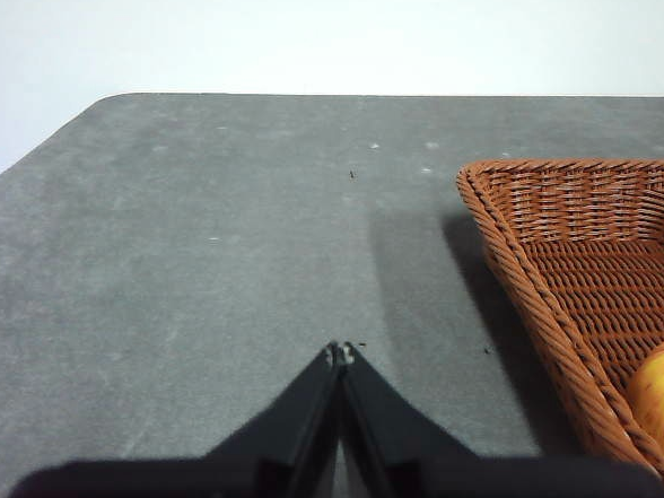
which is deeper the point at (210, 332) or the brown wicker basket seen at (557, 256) the brown wicker basket seen at (557, 256)
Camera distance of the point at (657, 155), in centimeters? 55.9 cm
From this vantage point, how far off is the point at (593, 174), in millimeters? 380 mm
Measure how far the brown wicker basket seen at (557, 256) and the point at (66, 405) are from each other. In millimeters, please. 323 mm
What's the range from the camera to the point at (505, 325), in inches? 12.5 in
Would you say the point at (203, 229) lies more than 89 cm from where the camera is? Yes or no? no
